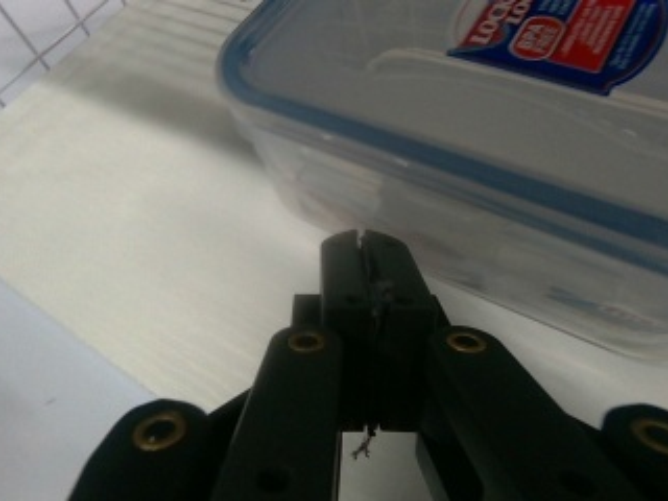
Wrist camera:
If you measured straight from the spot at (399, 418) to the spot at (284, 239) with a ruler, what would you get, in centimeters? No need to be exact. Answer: 7 cm
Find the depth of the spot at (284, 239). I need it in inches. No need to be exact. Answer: 5 in
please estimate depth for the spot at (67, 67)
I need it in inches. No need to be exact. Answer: 8 in
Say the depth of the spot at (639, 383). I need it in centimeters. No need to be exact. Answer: 11 cm
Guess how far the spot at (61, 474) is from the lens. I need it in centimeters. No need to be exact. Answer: 12 cm
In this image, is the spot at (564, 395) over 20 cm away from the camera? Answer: no
